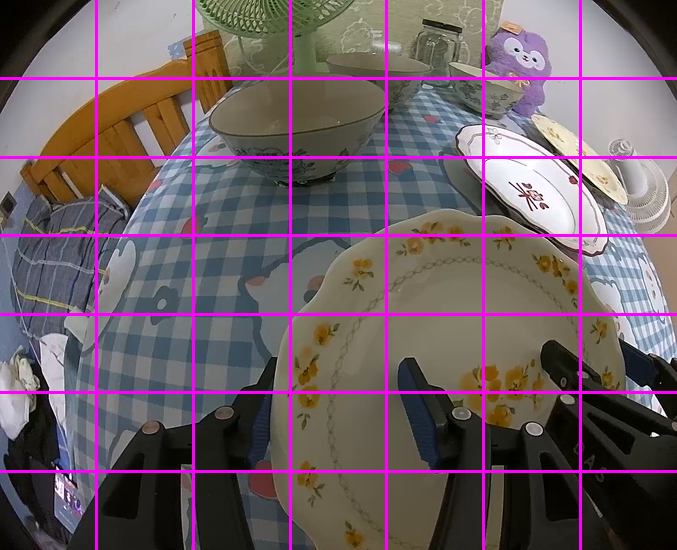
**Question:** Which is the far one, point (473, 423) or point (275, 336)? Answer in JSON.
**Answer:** {"estimate": "point (275, 336)"}

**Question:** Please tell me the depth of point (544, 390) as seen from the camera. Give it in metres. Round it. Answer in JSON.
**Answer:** {"estimate_m": 0.11}

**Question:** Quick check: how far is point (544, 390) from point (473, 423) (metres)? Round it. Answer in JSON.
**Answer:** {"estimate_m": 0.09}

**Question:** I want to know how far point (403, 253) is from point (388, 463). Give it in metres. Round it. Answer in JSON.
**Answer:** {"estimate_m": 0.11}

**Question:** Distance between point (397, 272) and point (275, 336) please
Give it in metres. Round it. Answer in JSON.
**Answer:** {"estimate_m": 0.07}

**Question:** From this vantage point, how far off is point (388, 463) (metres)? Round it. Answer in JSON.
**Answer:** {"estimate_m": 0.10}

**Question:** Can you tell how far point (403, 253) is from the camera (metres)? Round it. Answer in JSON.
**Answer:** {"estimate_m": 0.13}

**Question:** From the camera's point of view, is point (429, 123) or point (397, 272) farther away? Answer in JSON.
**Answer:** {"estimate": "point (429, 123)"}

